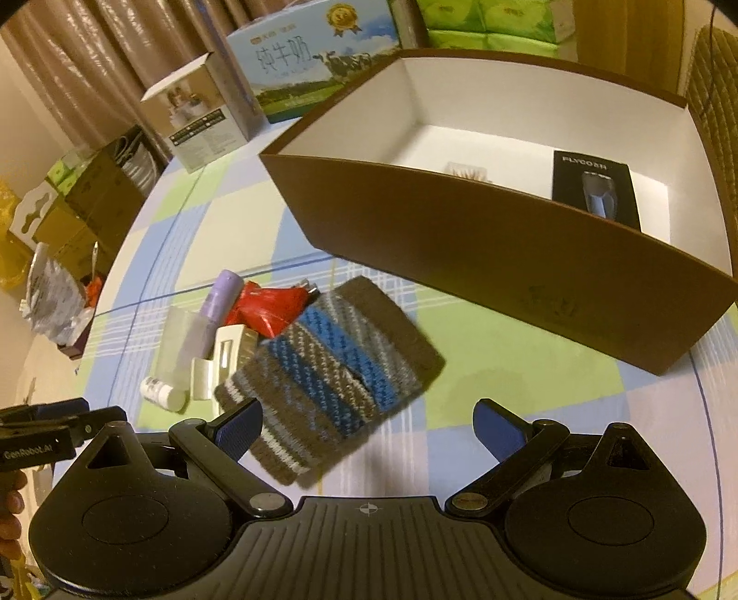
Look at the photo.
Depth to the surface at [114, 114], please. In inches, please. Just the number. 43.5
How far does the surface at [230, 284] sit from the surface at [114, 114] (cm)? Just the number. 164.7
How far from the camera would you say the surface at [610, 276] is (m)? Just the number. 0.150
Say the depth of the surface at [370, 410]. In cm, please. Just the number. 21.5
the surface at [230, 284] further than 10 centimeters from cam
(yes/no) Yes.
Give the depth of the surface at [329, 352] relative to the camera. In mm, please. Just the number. 218
